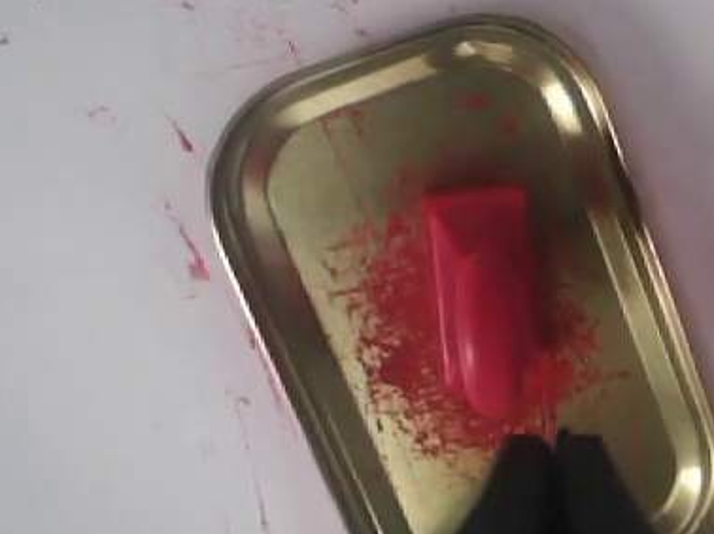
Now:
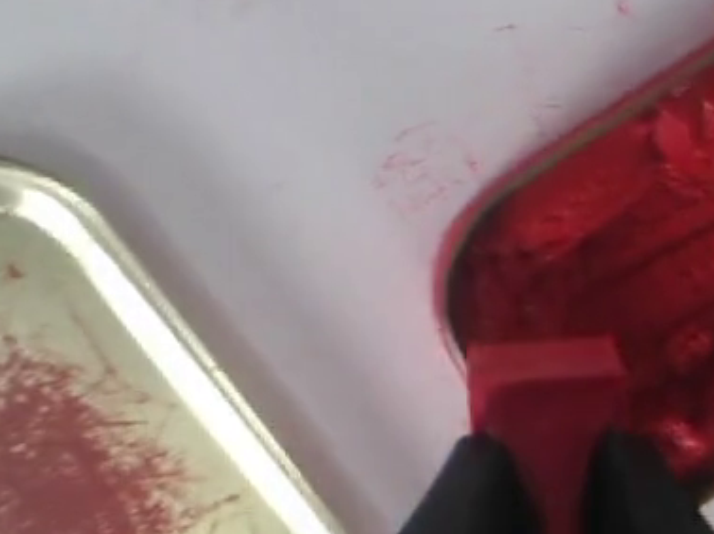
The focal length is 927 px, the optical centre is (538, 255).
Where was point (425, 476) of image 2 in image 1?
out of view
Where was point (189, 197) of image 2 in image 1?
[664, 99]
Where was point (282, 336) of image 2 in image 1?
[702, 242]
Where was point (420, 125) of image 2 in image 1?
out of view
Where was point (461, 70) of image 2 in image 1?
out of view
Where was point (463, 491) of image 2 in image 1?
on the gripper
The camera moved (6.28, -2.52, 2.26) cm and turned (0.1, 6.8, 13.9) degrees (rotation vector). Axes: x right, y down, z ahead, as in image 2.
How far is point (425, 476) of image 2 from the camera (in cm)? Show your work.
Match in image 1: out of view, so can't triangulate
Depth by eye ≈ 20.2 cm
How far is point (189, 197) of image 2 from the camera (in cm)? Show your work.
Match in image 1: (664, 99)
Lens distortion: small
Without the rotation = (664, 99) rotated by (-0.1, -6.8, -13.9) degrees = (514, 89)
Parallax in x = 514 - 189 = 325 px
Pixels from centre = 514 - 538 = -24 px
Depth = (focal length × move right - pixels from centre × move ahead) / parallax = (927 × 6.28 - (-24) × 2.26) / 325 = (5821.56 - (-54.24)) / 325 = 5875.8 / 325 = 18.1 cm
